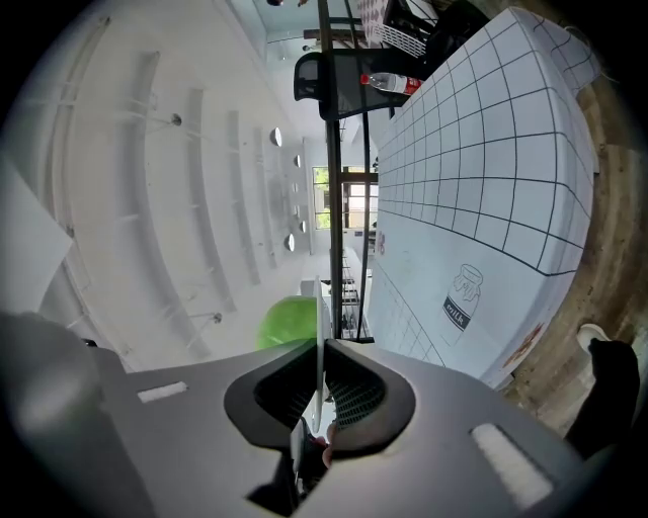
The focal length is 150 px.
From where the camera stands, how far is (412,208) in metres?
0.467

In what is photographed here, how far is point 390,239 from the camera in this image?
67.3cm

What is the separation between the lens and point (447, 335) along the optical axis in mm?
302

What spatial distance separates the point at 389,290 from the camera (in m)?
0.704

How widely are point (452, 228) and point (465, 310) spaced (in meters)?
0.188

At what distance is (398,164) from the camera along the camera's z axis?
0.519 metres

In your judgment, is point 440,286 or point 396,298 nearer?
point 440,286

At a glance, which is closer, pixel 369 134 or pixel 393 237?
pixel 393 237

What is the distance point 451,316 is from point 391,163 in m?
0.631

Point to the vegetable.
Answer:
[286, 323]

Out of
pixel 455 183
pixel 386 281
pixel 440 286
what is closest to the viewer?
pixel 455 183

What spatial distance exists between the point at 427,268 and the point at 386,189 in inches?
18.19

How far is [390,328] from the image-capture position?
67.9 centimetres

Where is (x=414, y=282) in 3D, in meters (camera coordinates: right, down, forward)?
(0.303, 0.076, 0.474)

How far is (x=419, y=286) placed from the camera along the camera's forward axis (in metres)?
0.444

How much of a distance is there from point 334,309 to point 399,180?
0.987 m

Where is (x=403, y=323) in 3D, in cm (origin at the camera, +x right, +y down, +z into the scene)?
(31.2, 25.0, 54.7)

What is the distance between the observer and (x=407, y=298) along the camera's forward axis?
52.4 cm
